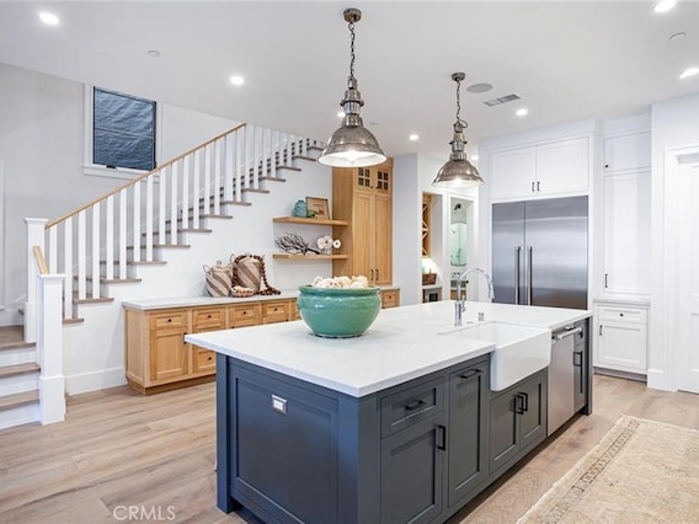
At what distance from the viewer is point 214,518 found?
2180 mm

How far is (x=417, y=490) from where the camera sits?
1.85 metres

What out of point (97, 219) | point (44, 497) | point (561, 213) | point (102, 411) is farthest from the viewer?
point (561, 213)

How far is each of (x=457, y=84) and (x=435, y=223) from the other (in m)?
3.34

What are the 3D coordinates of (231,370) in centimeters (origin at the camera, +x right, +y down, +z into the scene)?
(-59, 55, 218)

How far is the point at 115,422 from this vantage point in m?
3.42

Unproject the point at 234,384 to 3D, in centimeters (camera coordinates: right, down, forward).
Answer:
(-58, 61, 217)

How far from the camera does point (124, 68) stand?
3496 mm

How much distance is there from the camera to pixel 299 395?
1792 millimetres

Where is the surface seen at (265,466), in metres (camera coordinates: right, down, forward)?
(-0.39, 0.95, 2.01)

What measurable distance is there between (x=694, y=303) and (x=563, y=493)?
3.01m

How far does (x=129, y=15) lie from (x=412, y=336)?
8.72 ft

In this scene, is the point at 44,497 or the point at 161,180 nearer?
the point at 44,497

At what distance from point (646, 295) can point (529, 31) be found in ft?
10.8

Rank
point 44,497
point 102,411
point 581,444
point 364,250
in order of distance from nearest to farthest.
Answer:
point 44,497 → point 581,444 → point 102,411 → point 364,250

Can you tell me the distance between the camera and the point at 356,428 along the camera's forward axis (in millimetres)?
1554

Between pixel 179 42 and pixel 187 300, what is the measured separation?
8.10ft

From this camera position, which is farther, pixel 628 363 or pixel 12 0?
pixel 628 363

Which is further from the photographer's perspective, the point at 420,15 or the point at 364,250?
the point at 364,250

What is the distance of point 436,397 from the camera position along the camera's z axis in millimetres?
1912

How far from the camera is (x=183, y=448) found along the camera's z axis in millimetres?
2955

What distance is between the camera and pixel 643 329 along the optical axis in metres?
4.63

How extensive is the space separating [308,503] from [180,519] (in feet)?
2.73
